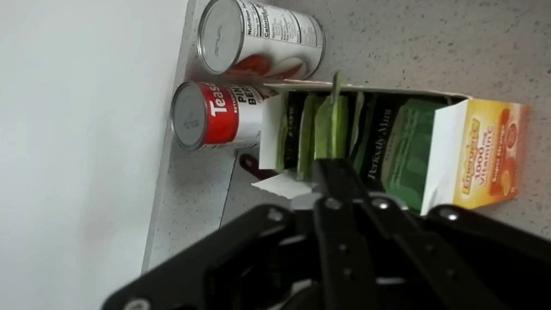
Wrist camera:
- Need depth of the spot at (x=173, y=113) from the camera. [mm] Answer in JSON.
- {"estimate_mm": 450}
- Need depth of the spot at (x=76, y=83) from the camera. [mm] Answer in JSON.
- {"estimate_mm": 398}
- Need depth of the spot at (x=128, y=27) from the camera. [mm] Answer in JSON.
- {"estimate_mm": 408}
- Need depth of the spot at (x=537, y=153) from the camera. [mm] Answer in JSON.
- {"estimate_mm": 296}
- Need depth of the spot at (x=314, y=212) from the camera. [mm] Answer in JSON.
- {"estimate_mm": 126}
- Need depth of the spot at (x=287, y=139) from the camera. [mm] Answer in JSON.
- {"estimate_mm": 324}
